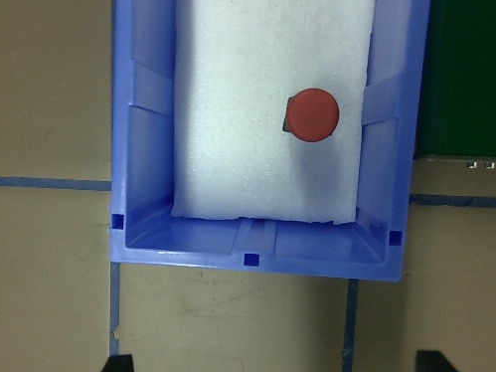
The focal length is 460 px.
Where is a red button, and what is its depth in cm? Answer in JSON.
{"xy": [313, 112], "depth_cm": 32.8}
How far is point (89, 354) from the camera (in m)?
0.483
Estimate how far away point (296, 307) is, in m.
0.459
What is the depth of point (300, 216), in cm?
41.6
